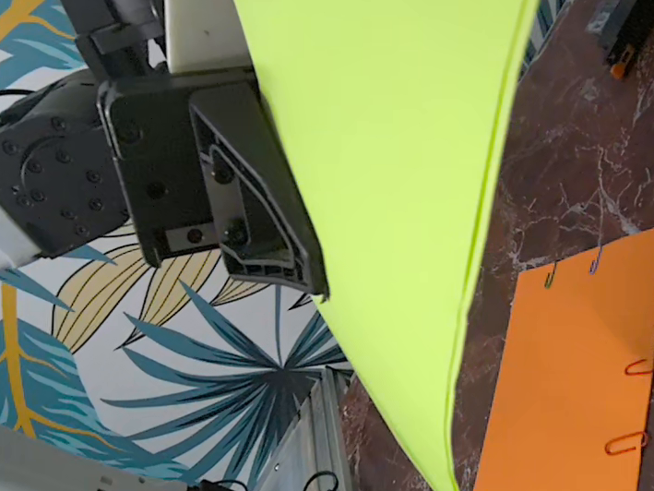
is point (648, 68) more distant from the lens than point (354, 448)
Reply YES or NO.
NO
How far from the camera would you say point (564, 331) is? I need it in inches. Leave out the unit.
15.5
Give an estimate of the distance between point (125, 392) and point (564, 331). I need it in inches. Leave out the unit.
23.6
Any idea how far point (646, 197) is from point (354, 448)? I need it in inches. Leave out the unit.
15.6
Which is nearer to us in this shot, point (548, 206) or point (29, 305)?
point (548, 206)
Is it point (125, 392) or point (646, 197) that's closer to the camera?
point (646, 197)
